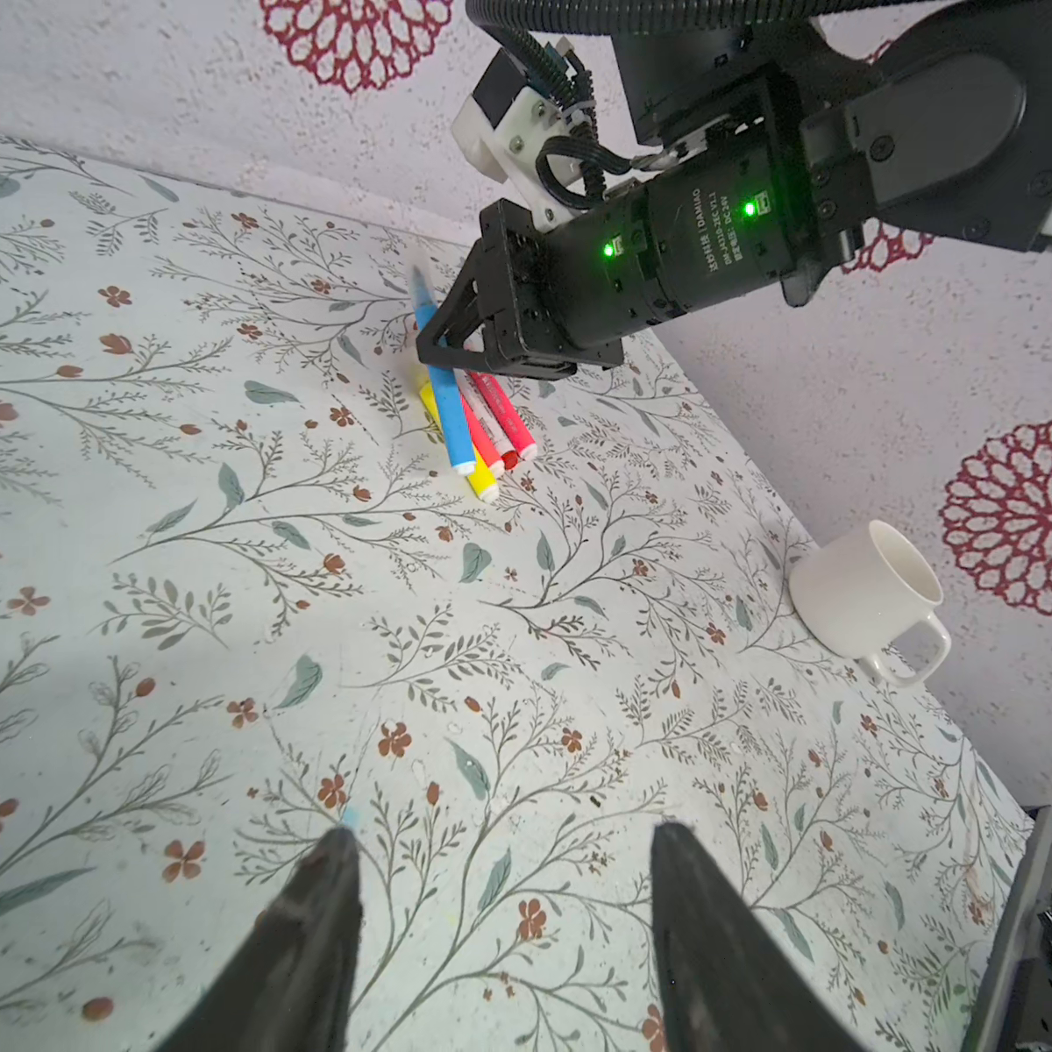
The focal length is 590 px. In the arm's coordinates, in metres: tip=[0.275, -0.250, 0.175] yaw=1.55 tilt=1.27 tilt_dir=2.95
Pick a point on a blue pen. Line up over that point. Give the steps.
Blue pen: pixel (448, 396)
Where the gripper would land: (261, 1001)
Gap right in the picture ≈ 0.033 m
Gap up in the picture ≈ 0.320 m
Picture right, in the arm's axes = (cos(yaw), sin(yaw)) = (cos(1.55), sin(1.55)) = (0.021, 1.000)
Picture up, in the arm's axes = (-sin(yaw), cos(yaw)) = (-1.000, 0.021)
Move = gap right × picture right + gap up × picture up = 0.033 × (0.021, 1.000) + 0.320 × (-1.000, 0.021) = (-0.319, 0.040) m
Goal = tip + move = (0.275, -0.250) + (-0.319, 0.040) = (-0.044, -0.210) m
Length of the move = √((-0.319)² + 0.040²) = 0.321 m
Lined up before moving (within 0.02 m)? 0.321 ≥ 0.02, so no
